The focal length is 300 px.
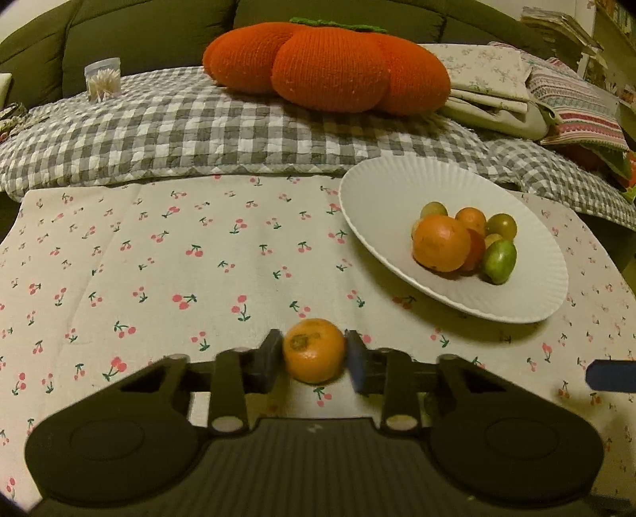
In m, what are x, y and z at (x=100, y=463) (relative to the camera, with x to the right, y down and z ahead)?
(-0.043, 0.039, 0.037)

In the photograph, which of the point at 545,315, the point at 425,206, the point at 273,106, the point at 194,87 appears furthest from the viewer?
the point at 194,87

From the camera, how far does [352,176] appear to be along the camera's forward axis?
0.808 ft

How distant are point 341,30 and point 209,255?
1.032ft

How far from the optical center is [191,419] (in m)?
0.131

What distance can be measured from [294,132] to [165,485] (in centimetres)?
32.1

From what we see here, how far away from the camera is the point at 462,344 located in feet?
0.585

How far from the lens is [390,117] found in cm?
34.7

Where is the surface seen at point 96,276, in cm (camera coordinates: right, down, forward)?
(-17.2, 0.7, 18.8)

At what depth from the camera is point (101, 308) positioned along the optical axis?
17.0cm

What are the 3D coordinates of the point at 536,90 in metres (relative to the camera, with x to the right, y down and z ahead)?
(0.490, -0.391, 0.426)

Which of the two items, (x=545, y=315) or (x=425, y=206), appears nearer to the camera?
(x=545, y=315)

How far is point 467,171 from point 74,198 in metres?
0.450

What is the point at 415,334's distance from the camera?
18.2 cm

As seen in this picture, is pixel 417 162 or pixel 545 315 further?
pixel 417 162

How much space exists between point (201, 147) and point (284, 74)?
0.380 feet

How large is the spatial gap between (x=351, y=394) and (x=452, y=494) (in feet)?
0.390

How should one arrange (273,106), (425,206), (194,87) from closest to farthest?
(425,206), (273,106), (194,87)

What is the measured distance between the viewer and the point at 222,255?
0.214 metres

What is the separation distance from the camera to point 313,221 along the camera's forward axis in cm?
25.4

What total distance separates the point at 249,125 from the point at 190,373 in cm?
27.9

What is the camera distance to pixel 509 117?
0.418 m

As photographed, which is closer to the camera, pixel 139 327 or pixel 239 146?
pixel 139 327
